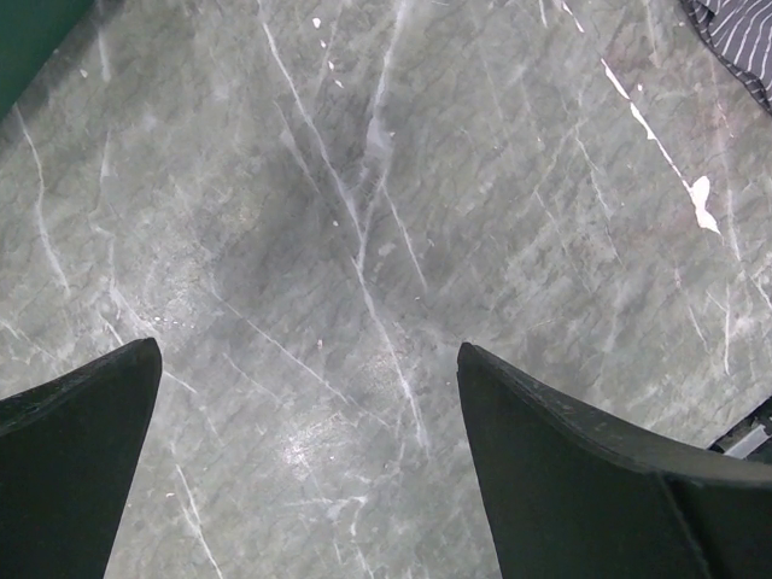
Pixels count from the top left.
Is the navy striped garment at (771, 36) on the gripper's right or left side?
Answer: Right
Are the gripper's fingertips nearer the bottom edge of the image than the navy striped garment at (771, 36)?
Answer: Yes
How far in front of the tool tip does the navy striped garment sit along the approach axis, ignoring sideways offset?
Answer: 19.2 cm
